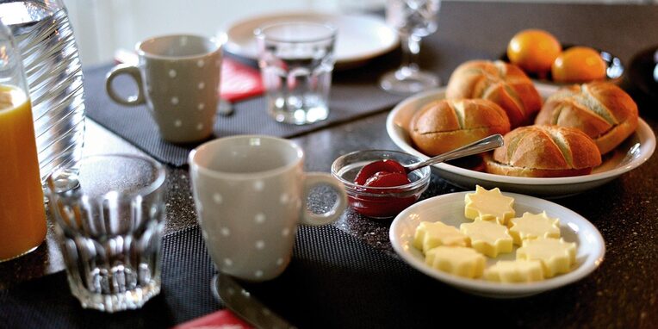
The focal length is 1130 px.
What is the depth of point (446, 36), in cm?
147.8
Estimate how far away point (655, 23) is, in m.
1.550
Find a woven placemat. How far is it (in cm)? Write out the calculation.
Position in the image: (245, 117)
Edge pixels: (90, 117), (400, 99)
Size in the image = sqrt((400 - 90)**2 + (117 - 99)**2) = 311 px
Physical size ~ 33.4 cm
Distance = focal length * physical size / size in the image = 1130 * 33.4 / 311 = 121.4 cm
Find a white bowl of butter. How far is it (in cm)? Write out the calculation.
Position in the image: (494, 288)
Edge pixels: (389, 233), (603, 252)
Size in the image = sqrt((603 - 389)**2 + (252 - 233)**2) = 215 px
Physical size ~ 16.7 cm
Distance = focal length * physical size / size in the image = 1130 * 16.7 / 215 = 87.8 cm
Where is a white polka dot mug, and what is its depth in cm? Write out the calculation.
Position in the image: (254, 202)
Edge pixels: (244, 135), (266, 278)
Size in the image = sqrt((266 - 244)**2 + (278 - 135)**2) = 145 px
Physical size ~ 10.7 cm
Distance = focal length * physical size / size in the image = 1130 * 10.7 / 145 = 83.4 cm
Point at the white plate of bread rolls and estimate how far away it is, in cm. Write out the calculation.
Position in the image: (530, 130)
Edge pixels: (388, 117), (654, 145)
Size in the image = sqrt((654 - 388)**2 + (145 - 117)**2) = 267 px
Physical size ~ 24.3 cm
Distance = focal length * physical size / size in the image = 1130 * 24.3 / 267 = 102.8 cm
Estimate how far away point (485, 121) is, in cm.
101.3
